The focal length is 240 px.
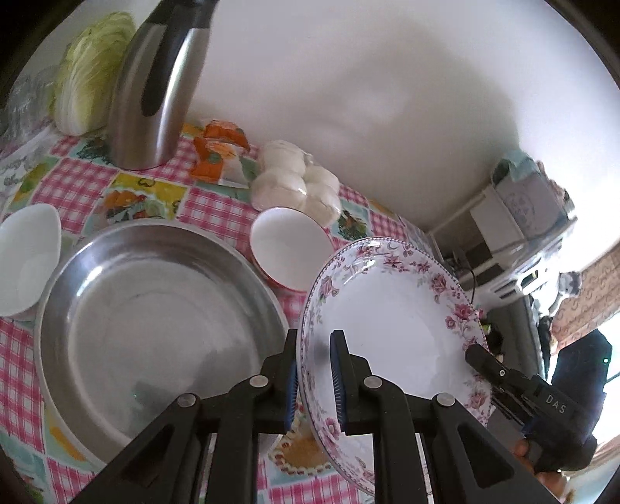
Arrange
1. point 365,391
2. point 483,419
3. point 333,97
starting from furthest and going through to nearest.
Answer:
point 333,97
point 483,419
point 365,391

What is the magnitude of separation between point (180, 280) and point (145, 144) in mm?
212

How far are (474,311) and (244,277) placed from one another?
221 mm

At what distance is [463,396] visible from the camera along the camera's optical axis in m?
0.151

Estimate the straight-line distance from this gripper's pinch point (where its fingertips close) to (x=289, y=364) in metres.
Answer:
0.043

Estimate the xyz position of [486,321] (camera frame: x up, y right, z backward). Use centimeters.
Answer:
(-19.1, 68.3, -74.5)

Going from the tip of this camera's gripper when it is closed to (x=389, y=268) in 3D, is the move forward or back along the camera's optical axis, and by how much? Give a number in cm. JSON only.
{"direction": "forward", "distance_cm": 4.6}

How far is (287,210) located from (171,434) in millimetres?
271

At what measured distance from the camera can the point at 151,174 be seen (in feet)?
0.865

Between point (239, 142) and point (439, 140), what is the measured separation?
46.9 centimetres

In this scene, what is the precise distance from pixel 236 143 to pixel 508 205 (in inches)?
27.75

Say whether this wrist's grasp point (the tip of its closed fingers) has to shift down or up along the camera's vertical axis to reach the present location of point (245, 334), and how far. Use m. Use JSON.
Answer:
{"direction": "down", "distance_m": 0.024}

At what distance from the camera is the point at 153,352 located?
0.534ft

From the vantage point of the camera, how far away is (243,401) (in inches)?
2.59

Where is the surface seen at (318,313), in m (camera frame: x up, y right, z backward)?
(-0.022, 0.002, -0.129)

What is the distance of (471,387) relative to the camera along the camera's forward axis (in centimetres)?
15.4

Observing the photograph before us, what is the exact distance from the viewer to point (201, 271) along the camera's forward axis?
0.685 feet

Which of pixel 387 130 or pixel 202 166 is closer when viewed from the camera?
pixel 202 166

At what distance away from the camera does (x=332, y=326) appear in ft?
0.451

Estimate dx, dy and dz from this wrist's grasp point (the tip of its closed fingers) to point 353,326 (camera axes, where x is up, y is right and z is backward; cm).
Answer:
(0.1, 2.5, -1.6)

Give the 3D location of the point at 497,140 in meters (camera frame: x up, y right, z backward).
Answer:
(0.374, 0.518, -0.442)

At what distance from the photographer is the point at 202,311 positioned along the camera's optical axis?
20.4 cm

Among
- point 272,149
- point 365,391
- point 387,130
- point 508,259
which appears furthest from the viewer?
point 508,259

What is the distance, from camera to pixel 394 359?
153mm

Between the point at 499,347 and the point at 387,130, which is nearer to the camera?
the point at 387,130

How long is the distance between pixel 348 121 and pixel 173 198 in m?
0.379

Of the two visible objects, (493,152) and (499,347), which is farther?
(499,347)
